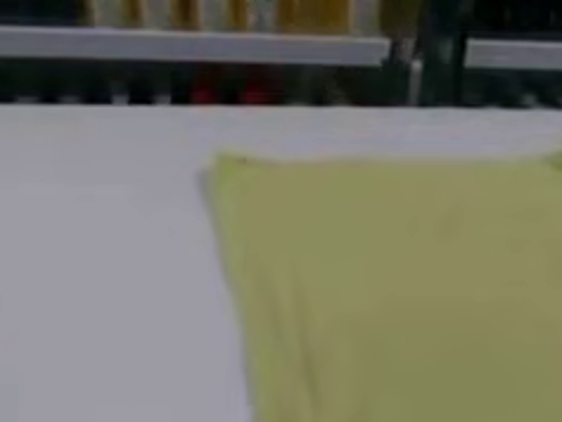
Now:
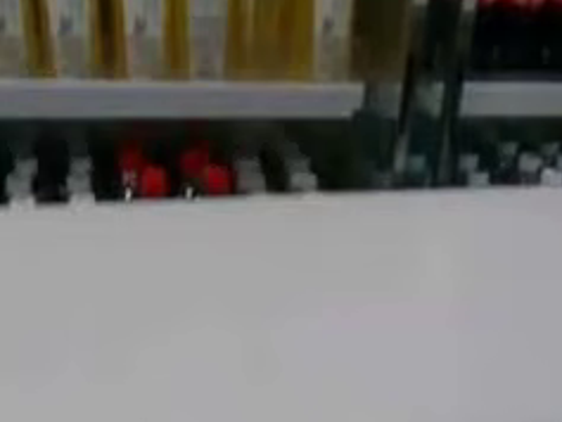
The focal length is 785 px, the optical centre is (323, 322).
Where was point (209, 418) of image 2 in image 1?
[185, 207]
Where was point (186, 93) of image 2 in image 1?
[244, 43]
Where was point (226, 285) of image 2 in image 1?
[214, 151]
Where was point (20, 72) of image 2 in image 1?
[117, 23]
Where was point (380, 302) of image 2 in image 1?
[305, 164]
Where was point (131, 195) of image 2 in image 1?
hidden
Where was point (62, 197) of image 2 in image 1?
hidden
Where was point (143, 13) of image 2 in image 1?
out of view
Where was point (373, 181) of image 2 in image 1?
hidden
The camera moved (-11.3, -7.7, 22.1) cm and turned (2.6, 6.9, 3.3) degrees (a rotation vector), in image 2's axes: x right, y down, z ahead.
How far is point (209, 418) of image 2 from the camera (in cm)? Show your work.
In image 1: (185, 207)
Lens distortion: small
With the camera's turn undone = (185, 207) rotated by (-2.6, -6.9, -3.3) degrees = (80, 251)
Shift in y = 251 - 418 = -167 px
Pixels from centre = 251 - 322 = -71 px
Depth = (focal length * move down - pixels from centre * move ahead) / shift = (785 * (-7.7) - (-71) * 22.1) / (-167) = (-6044.5 - (-1569.1)) / (-167) = -4475.4 / (-167) = 26.8 cm
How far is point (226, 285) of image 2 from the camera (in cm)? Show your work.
In image 1: (214, 151)
Lens distortion: small
With the camera's turn undone = (214, 151) rotated by (-2.6, -6.9, -3.3) degrees = (108, 194)
Shift in x = 108 - 226 = -118 px
Pixels from centre = 108 - 323 = -215 px
Depth = (focal length * move right - pixels from centre * move ahead) / shift = (785 * (-11.3) - (-215) * 22.1) / (-118) = (-8870.5 - (-4751.5)) / (-118) = -4119 / (-118) = 34.9 cm
